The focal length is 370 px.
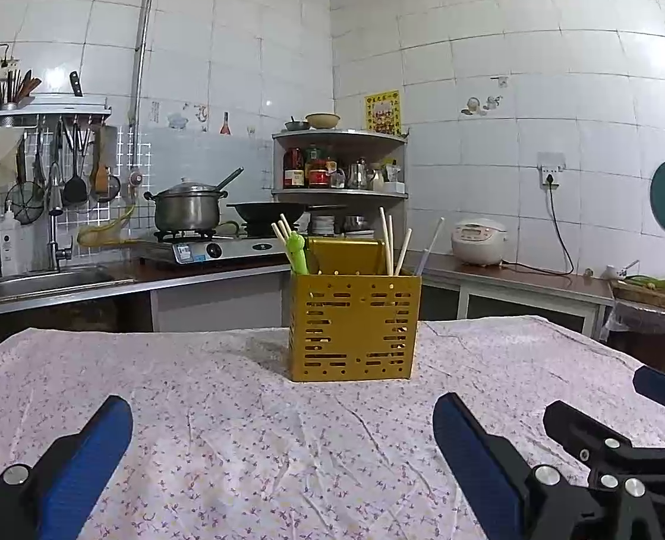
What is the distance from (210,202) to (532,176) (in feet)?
4.882

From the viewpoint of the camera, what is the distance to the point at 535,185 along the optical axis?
1.582 metres

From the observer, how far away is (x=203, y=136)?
5.344 ft

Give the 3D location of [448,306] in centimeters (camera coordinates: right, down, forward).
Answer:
(45.4, 13.5, 137.0)

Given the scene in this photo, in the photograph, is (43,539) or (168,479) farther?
(168,479)

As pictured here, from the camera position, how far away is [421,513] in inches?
8.43

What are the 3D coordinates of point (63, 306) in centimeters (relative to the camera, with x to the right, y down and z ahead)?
(-72.9, 9.1, 80.5)

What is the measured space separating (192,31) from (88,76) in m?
0.603

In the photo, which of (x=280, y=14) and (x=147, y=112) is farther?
(x=280, y=14)

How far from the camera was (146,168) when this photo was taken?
142.0cm

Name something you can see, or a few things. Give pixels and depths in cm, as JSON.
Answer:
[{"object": "yellow holder", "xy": [355, 328], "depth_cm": 42.8}, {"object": "green utensil", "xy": [297, 253], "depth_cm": 40.2}, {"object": "rice cooker", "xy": [480, 242], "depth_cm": 145.4}, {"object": "table", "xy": [221, 512], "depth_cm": 20.1}, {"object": "pot", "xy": [189, 209], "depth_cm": 121.1}]

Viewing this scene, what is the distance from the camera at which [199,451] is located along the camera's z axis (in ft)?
0.872

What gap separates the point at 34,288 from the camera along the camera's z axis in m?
0.832

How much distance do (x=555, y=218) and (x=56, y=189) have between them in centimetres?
203.5

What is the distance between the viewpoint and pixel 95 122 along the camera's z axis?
1.166 m

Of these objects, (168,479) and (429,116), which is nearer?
(168,479)

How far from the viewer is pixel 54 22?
0.952 meters

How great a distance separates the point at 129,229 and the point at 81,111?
0.558 m
